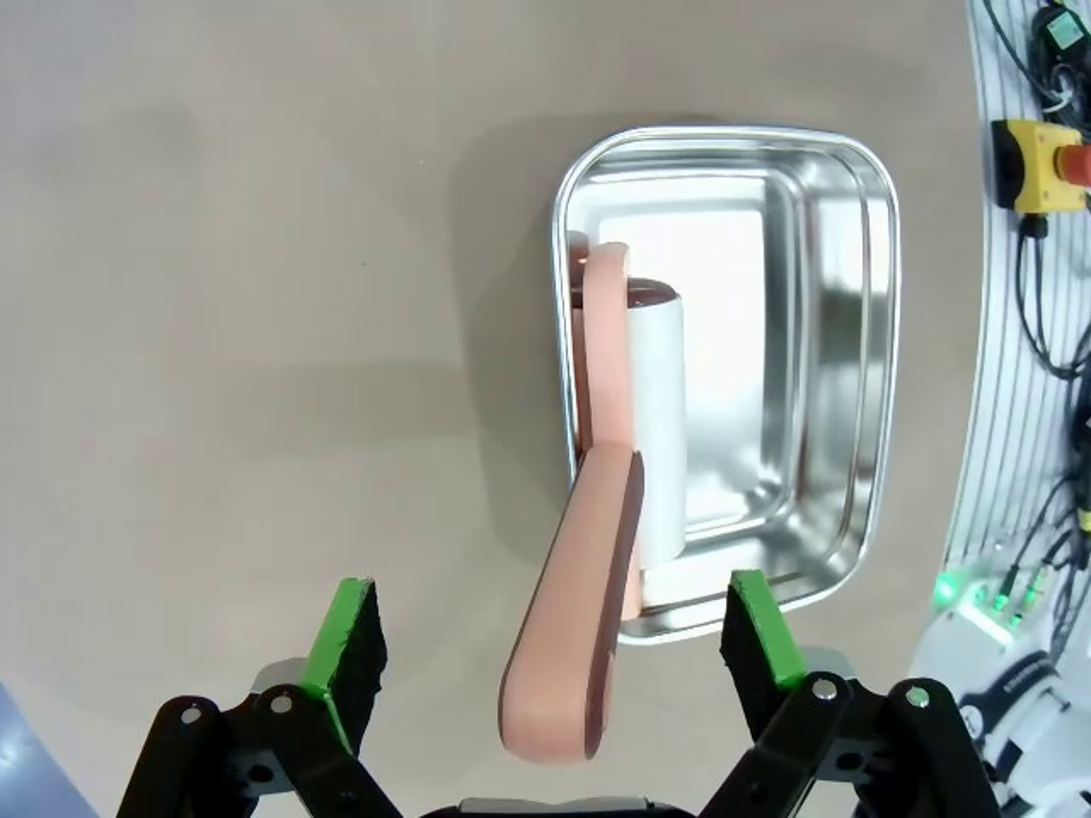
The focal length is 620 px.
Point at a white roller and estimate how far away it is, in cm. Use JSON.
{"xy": [657, 358], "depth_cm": 19.7}
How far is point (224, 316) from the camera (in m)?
0.21
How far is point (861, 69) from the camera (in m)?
0.22
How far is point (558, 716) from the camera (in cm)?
10.8
